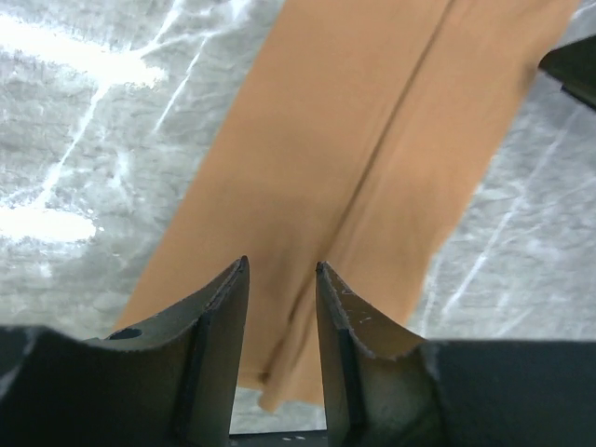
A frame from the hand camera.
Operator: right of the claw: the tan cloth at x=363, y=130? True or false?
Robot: true
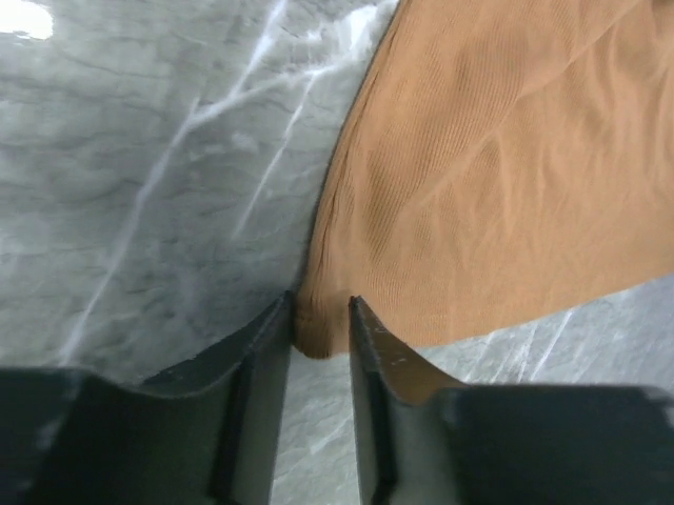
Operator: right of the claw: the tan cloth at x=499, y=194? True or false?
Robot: true
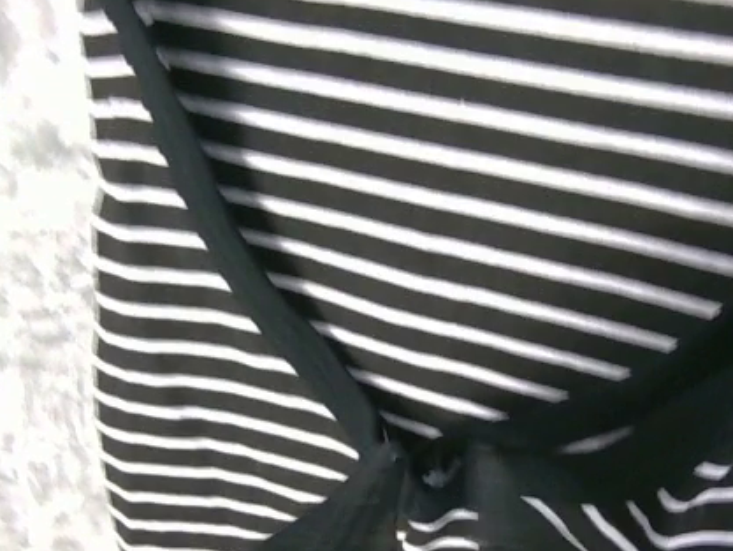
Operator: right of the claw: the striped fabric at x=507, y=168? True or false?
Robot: true
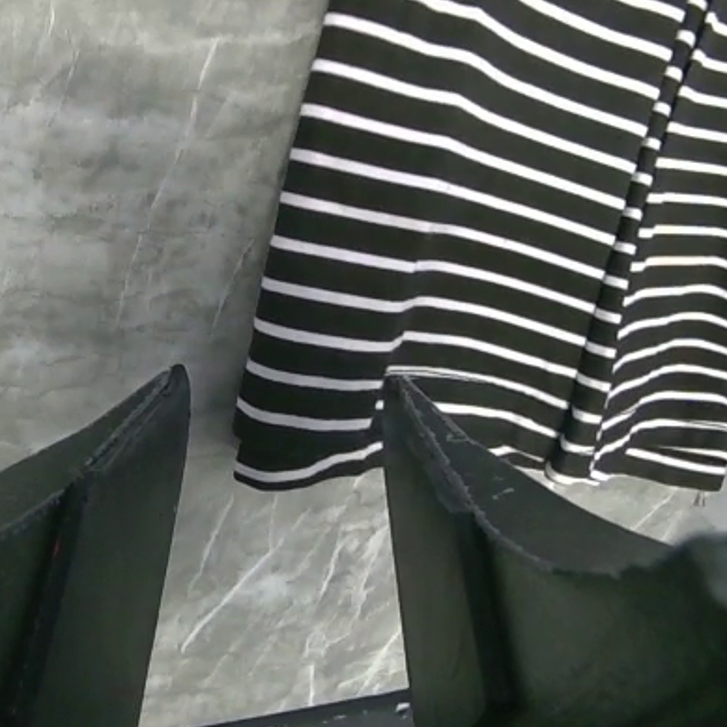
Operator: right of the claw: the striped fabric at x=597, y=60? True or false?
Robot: true
